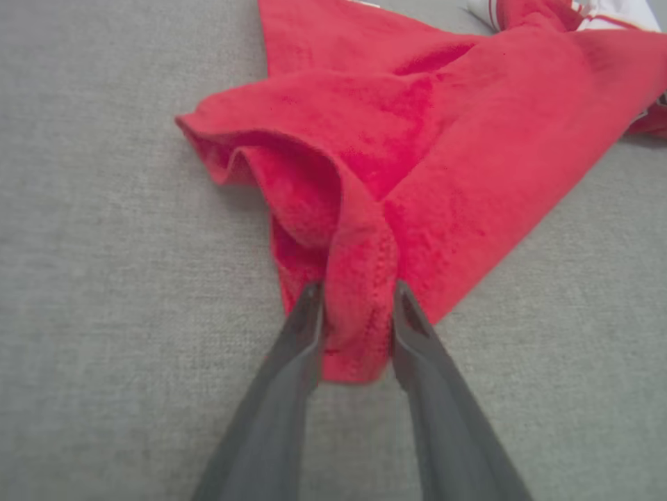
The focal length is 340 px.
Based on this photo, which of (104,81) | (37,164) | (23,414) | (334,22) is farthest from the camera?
(334,22)

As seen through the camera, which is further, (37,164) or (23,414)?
(37,164)

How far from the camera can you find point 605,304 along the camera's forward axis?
128mm

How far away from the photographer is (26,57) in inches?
5.02

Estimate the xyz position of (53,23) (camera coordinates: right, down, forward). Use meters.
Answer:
(-0.117, -0.095, 0.143)

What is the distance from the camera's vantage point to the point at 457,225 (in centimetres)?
10.8

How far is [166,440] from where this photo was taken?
7.9 centimetres

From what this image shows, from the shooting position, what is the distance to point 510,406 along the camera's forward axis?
3.95 inches

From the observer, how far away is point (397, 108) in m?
0.133

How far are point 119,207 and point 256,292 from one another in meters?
0.047

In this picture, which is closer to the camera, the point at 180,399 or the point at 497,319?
the point at 180,399

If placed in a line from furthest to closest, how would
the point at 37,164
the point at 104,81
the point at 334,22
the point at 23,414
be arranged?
1. the point at 334,22
2. the point at 104,81
3. the point at 37,164
4. the point at 23,414

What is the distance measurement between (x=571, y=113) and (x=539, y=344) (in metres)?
0.096

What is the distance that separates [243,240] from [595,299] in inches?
5.28

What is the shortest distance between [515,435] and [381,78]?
131 mm

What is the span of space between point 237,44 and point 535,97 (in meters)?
0.135

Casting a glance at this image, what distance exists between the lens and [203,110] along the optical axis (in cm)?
11.0

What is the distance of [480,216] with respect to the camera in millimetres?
110

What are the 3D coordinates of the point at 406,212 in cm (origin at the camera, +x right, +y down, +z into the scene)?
(2.3, -1.2, 10.8)

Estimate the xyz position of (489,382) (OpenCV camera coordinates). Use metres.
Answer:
(0.047, 0.040, 0.102)

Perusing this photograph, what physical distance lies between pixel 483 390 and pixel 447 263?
0.039 m

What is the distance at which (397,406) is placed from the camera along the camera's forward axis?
9.3cm

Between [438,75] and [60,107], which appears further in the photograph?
[438,75]
